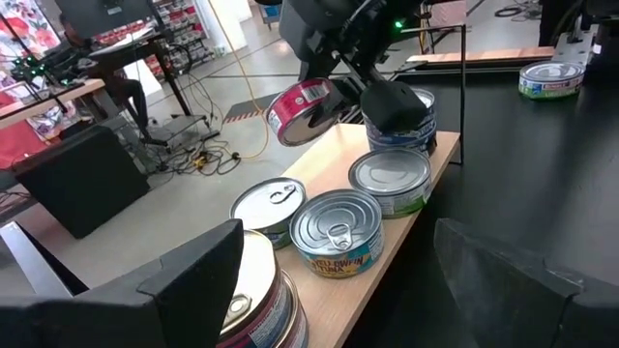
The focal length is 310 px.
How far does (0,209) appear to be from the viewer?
2180 millimetres

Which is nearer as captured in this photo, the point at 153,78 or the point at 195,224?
the point at 195,224

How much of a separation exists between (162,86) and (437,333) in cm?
434.1

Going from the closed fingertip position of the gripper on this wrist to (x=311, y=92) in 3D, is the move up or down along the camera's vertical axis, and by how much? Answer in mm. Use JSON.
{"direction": "up", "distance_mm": 105}

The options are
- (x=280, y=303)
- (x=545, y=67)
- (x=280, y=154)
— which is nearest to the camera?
(x=280, y=303)

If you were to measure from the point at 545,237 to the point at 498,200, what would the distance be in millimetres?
64

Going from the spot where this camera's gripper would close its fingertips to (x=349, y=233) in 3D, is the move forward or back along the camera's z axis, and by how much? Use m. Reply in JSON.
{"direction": "forward", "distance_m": 0.162}

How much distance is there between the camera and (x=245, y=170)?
89.30 inches

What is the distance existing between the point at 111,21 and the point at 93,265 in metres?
1.896

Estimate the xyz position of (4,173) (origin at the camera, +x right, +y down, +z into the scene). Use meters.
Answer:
(-1.957, -0.021, 1.972)

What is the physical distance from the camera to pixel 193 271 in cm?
7.0

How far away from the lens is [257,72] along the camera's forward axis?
14.488ft

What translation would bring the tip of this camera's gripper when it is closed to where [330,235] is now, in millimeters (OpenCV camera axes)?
(6, 33, 167)

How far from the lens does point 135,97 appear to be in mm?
2754

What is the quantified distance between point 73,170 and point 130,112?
3.034 ft

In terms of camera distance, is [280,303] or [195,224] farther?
[195,224]

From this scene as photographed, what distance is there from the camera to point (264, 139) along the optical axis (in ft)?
8.587

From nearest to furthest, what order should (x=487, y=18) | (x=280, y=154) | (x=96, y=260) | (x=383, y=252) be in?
(x=383, y=252) < (x=96, y=260) < (x=280, y=154) < (x=487, y=18)

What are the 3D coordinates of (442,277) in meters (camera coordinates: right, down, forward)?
(0.125, 0.097, 0.298)

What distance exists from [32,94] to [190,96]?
1804 mm

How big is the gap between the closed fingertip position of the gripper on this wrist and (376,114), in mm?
168

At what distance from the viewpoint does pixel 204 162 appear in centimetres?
255.2

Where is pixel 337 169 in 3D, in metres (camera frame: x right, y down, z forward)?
(0.032, -0.009, 0.412)

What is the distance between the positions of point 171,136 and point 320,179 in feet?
9.527

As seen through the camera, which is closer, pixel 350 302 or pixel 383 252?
pixel 350 302

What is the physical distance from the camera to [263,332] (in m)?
0.184

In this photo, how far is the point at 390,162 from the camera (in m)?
0.338
